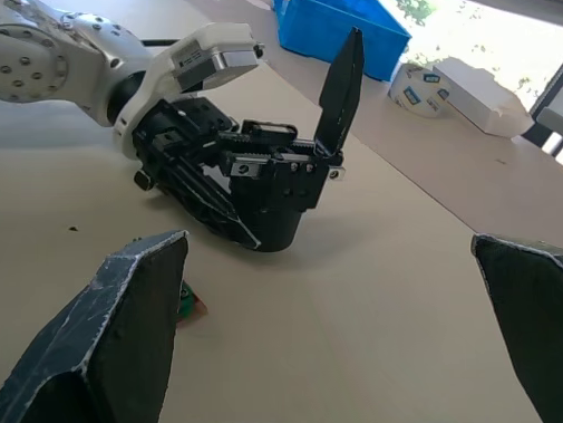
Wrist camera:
### Give me the range from the camera to the spot at pixel [359, 262].
28.8 cm

### Give me the range from the camera to the spot at pixel [525, 276].
8.1 cm

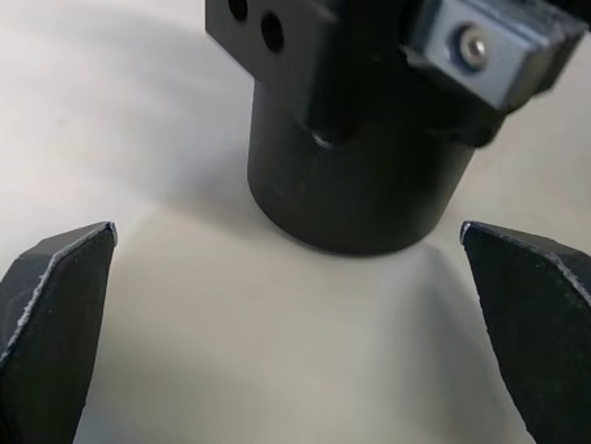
### Give me the range from the camera to the spot at pixel [238, 9].
7.4 cm

### Give me the range from the camera to the spot at pixel [187, 208].
11.4 cm

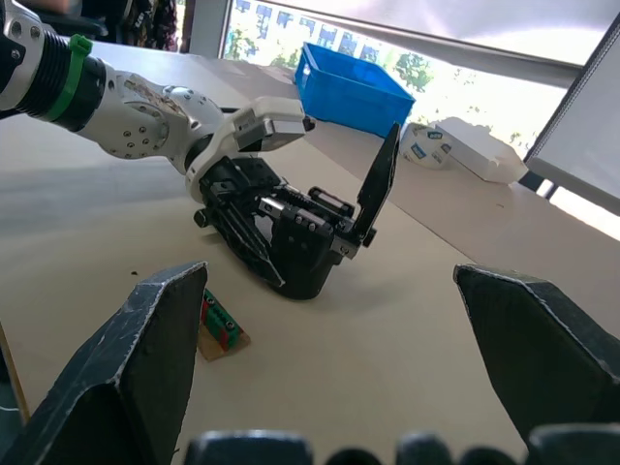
### Give me the range from the camera to the spot at pixel [218, 170].
27.5 cm

### Give me the range from the camera to the spot at pixel [273, 117].
25.1 cm

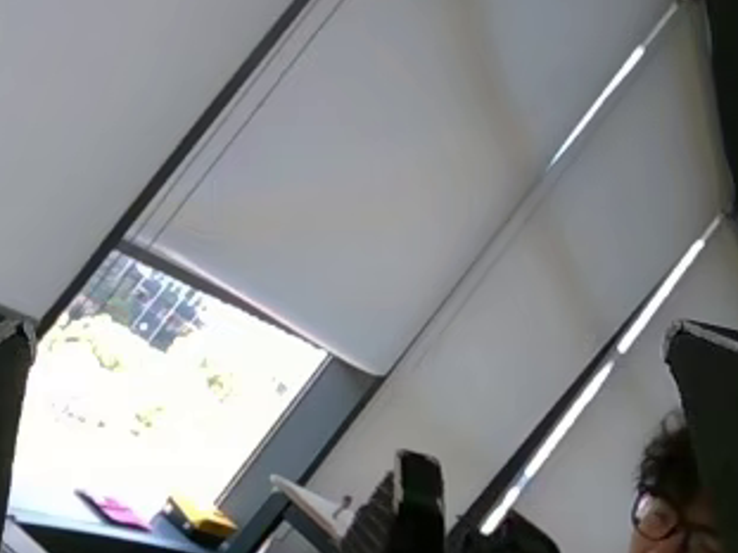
### Give me the range from the camera to the spot at pixel [13, 110].
92.4 cm

### Give me the range from the camera to the spot at pixel [22, 345].
9.8 cm

